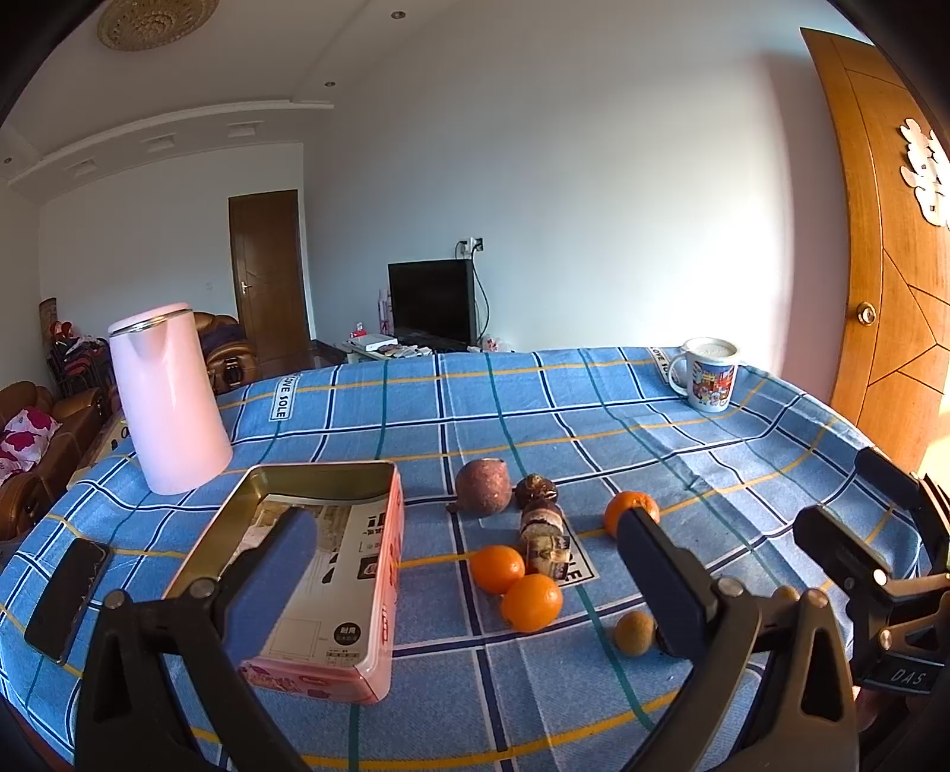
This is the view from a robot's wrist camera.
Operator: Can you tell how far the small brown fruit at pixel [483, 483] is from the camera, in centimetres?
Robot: ~29 cm
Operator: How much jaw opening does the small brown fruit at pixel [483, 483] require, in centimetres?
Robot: ~5 cm
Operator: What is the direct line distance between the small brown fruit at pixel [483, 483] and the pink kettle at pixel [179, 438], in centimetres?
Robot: ~35 cm
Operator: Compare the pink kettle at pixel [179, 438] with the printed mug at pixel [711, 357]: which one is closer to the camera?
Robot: the pink kettle
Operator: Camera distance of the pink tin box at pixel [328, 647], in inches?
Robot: ~7 in
